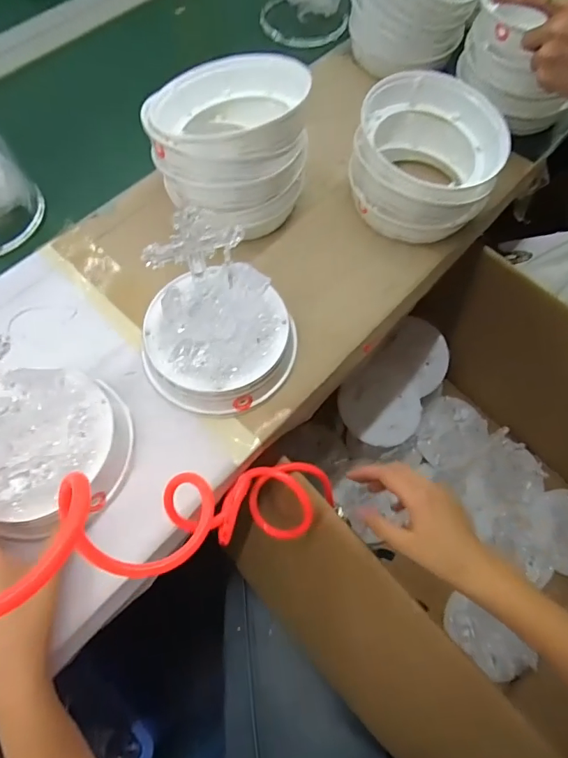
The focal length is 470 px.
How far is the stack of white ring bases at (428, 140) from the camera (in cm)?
51.5
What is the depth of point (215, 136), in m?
0.425
